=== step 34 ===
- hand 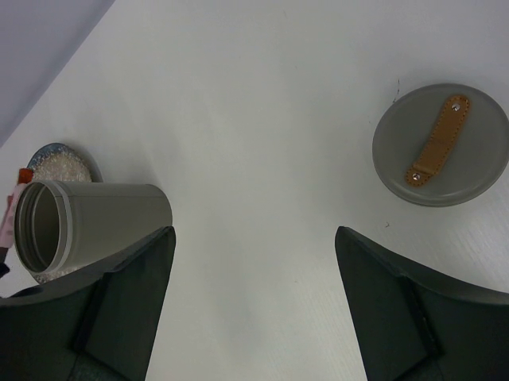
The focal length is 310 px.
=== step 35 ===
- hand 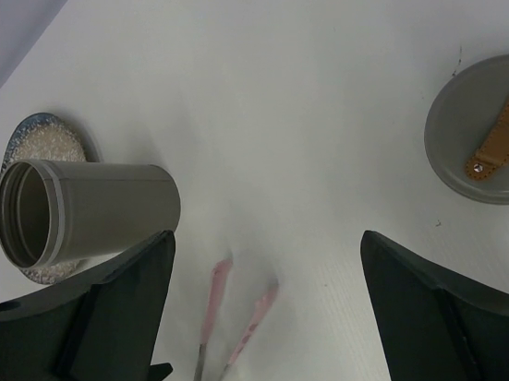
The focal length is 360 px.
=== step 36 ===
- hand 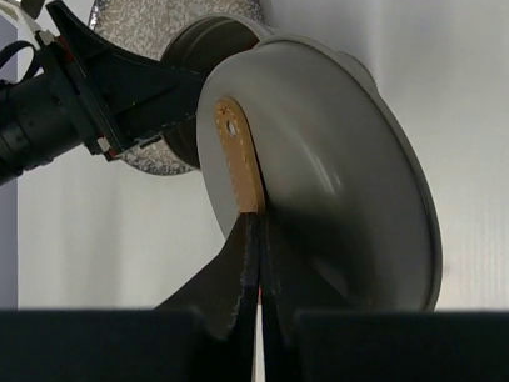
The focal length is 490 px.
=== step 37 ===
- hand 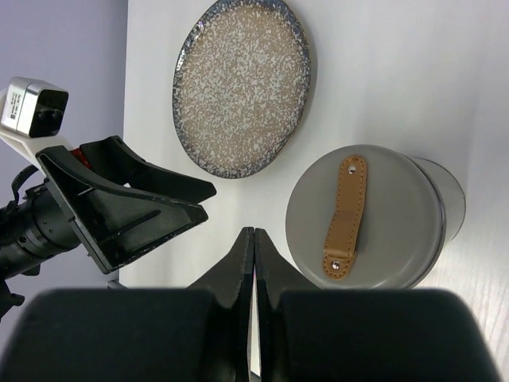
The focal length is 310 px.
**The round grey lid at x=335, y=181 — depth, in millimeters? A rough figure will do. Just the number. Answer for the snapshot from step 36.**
122

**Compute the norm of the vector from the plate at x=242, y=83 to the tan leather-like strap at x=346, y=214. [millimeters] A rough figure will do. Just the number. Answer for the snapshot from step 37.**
325

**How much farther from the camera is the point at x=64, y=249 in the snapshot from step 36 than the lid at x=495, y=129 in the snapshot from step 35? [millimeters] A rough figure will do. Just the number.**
455

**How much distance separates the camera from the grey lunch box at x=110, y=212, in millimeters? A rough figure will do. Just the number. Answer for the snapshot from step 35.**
367

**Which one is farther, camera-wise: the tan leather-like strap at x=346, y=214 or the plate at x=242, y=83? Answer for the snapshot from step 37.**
plate

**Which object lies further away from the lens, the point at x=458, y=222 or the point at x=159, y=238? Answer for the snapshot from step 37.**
point at x=458, y=222

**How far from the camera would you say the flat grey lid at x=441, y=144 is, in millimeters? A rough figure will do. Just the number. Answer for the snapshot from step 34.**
256

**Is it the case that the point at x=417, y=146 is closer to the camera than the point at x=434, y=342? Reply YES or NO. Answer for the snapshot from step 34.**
NO.

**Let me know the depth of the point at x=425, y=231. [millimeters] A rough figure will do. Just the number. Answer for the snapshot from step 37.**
184

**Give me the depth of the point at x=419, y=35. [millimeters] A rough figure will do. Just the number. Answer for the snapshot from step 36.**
380

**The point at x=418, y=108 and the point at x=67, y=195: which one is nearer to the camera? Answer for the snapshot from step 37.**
point at x=67, y=195

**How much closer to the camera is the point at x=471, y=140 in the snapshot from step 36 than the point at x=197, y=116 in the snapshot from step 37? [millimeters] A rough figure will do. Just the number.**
169

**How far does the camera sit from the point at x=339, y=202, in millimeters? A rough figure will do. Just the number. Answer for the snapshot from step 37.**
209

